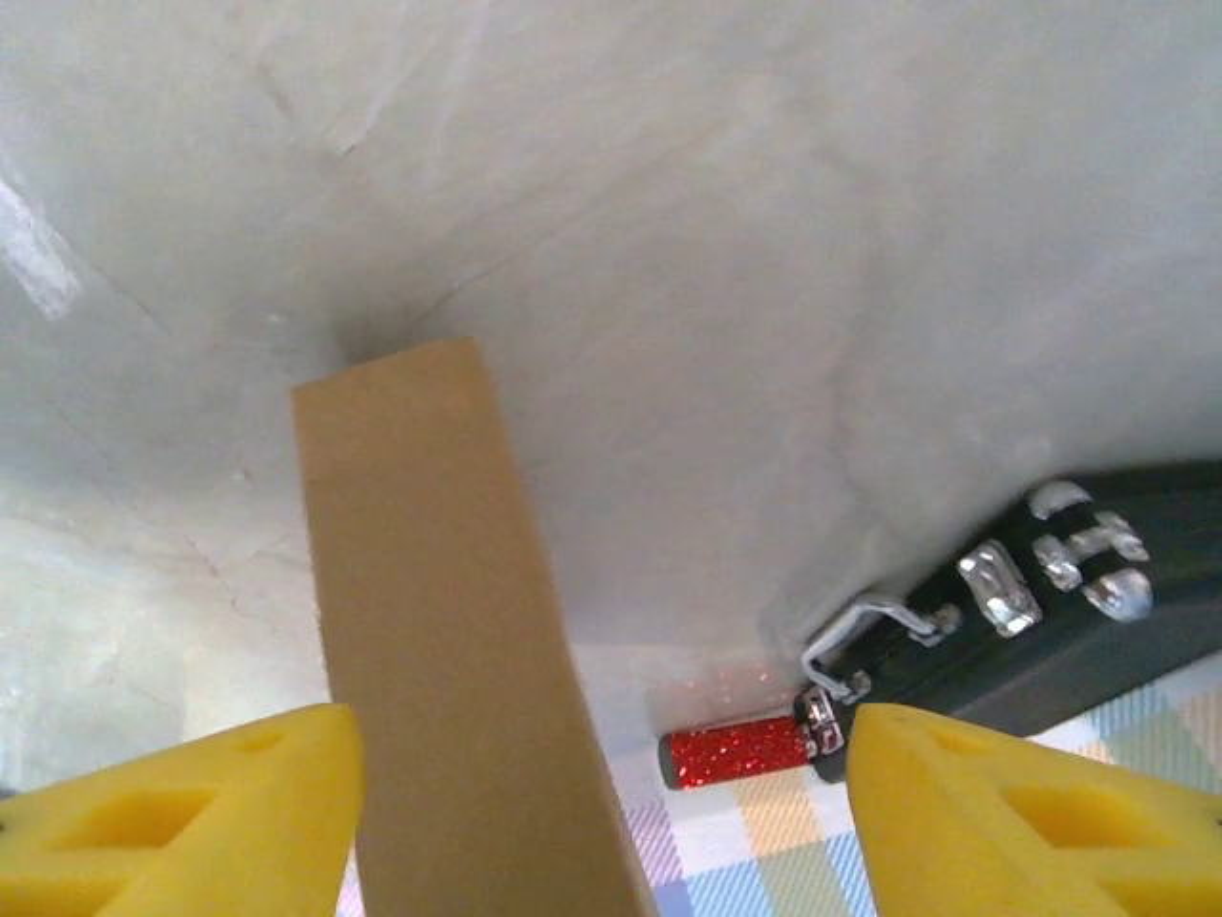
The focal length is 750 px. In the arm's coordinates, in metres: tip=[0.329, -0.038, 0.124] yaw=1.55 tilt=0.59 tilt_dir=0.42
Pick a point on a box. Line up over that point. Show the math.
Box: pixel (468, 650)
Spot straight below the gripper: (452, 208)
Gap right in the image: about -0.016 m (measured in the arm's xy plane; from this camera angle, the point appears right of the landing spot)
Gap up in the image: about -0.028 m
Image right, in the arm's axes = (cos(yaw), sin(yaw)) = (cos(1.55), sin(1.55)) = (0.021, 1.000)
Image up, in the arm's axes = (-sin(yaw), cos(yaw)) = (-1.000, 0.021)
Move = gap right * image right + gap up * image up = -0.016 * (0.021, 1.000) + (-0.028) * (-1.000, 0.021) = (0.028, -0.017) m
New position = tip + move = (0.329, -0.038) + (0.028, -0.017) = (0.357, -0.055) m
Length of the move = sqrt(0.028^2 + (-0.017)^2) = 0.033 m
Already lined up (within 0.02 m)? 0.033 >= 0.02, so no
